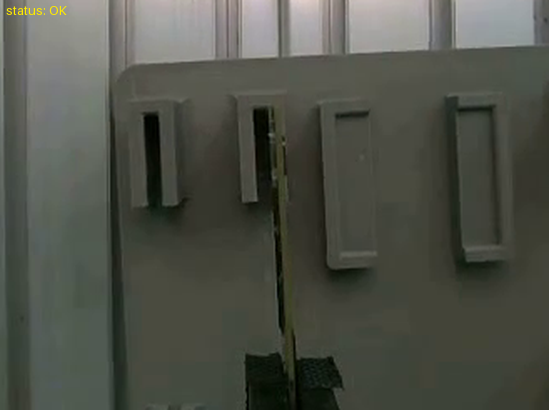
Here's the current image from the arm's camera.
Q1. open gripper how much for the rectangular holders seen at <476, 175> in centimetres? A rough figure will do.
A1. 2 cm

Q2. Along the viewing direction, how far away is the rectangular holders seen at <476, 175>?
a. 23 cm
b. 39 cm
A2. a

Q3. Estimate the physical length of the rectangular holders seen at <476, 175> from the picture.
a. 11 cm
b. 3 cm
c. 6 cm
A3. c

